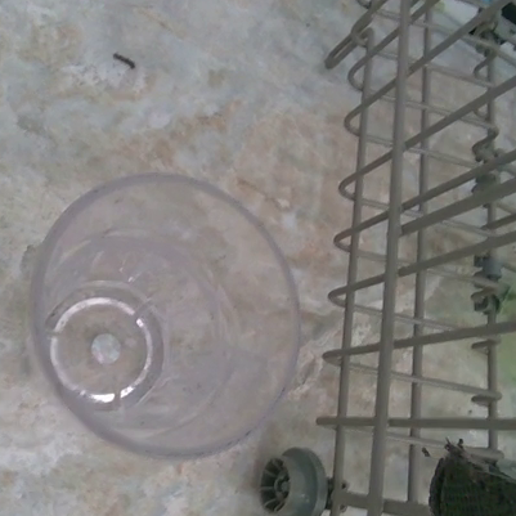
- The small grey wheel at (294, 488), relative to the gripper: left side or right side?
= right
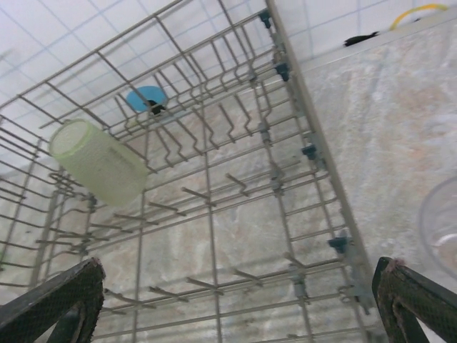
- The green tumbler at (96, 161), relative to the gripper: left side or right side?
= left
